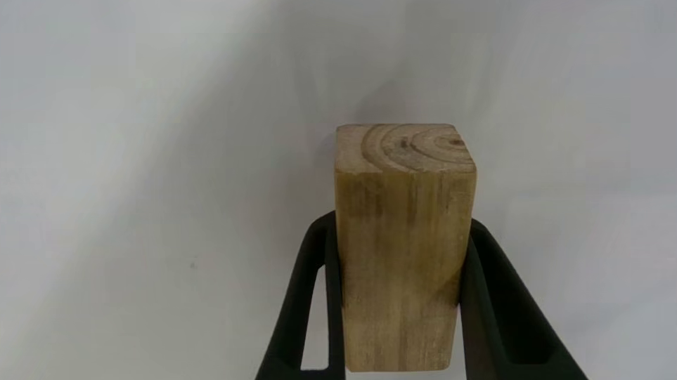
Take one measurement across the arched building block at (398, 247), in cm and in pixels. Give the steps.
Actual size ~ 2.9 cm
Edge pixels: (338, 247), (467, 247)
Size in pixels = 467 - 338 = 129 px
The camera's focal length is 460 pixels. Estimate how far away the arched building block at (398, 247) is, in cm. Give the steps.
Distance = focal length * actual size / size in pixels = 460 * 2.9 / 129 = 10.3 cm
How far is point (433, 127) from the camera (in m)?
0.115
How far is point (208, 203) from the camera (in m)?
0.135
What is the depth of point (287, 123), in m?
0.123
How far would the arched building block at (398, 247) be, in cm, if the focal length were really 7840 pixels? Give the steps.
Distance = focal length * actual size / size in pixels = 7840 * 2.9 / 129 = 176.2 cm
